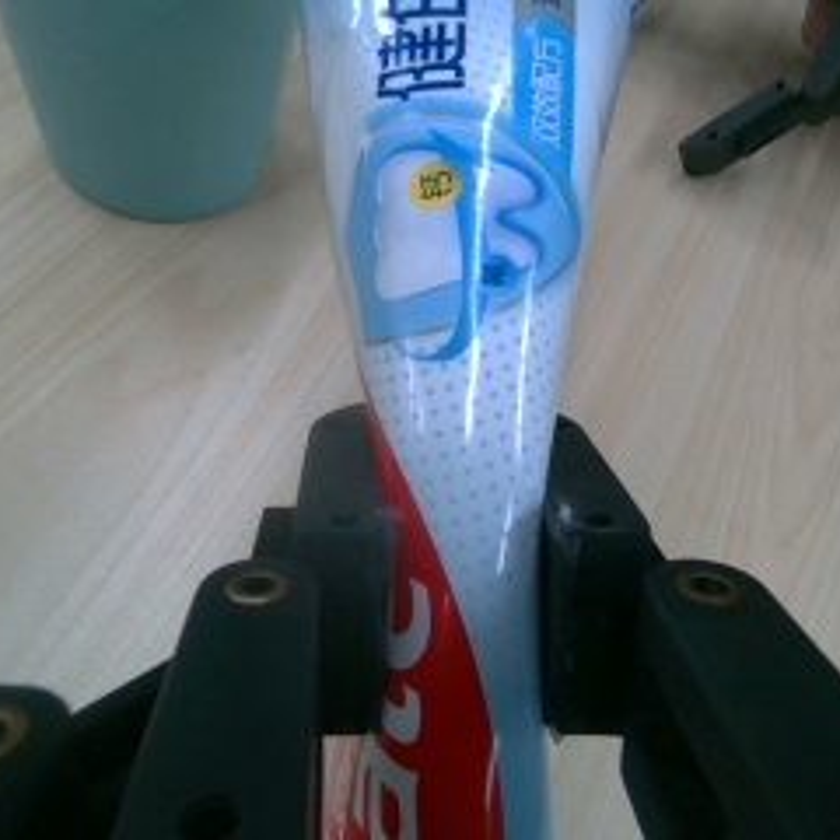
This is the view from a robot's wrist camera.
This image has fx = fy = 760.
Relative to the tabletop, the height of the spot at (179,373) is 0 cm.
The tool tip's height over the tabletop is 9 cm.
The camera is 19 cm above the tabletop.
